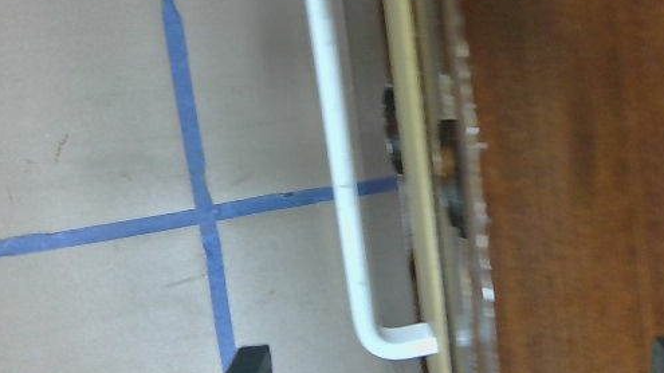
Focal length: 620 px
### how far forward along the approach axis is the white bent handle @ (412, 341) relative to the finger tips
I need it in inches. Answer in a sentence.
The gripper's remaining advance to be level with the white bent handle @ (412, 341) is 3 in.

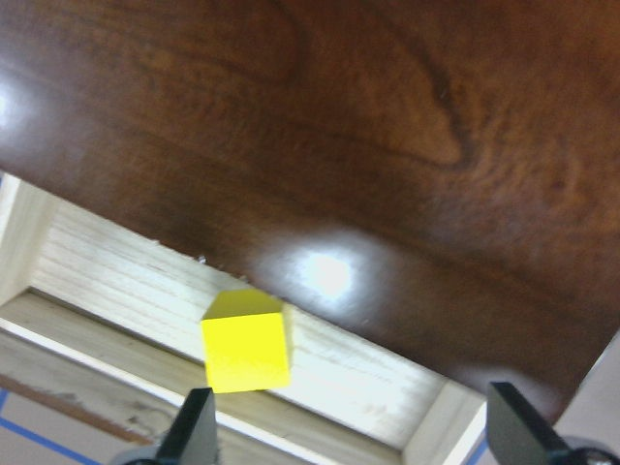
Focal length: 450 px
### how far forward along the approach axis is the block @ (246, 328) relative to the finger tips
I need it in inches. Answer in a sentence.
The gripper's remaining advance to be level with the block @ (246, 328) is 4 in.

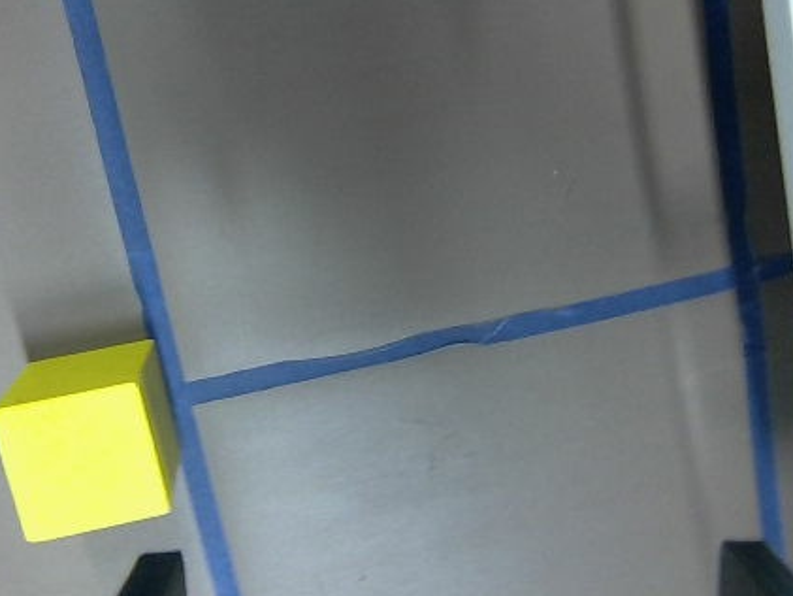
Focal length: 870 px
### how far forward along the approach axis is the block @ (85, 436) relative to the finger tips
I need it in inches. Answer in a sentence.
The gripper's remaining advance to be level with the block @ (85, 436) is 5 in.

